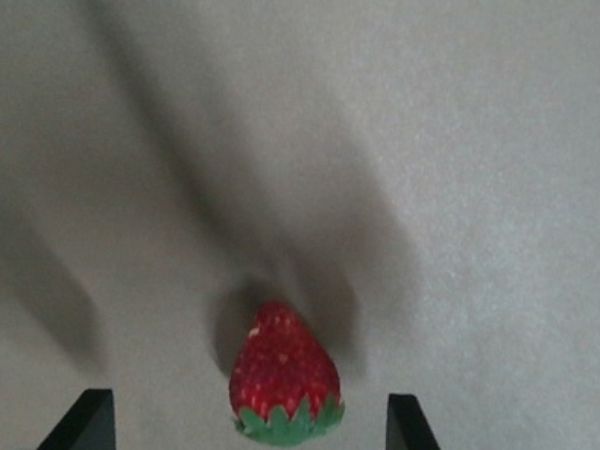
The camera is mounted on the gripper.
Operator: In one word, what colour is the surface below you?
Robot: Grey
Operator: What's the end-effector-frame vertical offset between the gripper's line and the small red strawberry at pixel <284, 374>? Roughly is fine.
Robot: up by 0.02 m
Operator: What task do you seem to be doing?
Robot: I seem to be lining up my open gripper to pick up a strawberry.
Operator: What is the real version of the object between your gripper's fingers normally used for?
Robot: Eating as a fruit
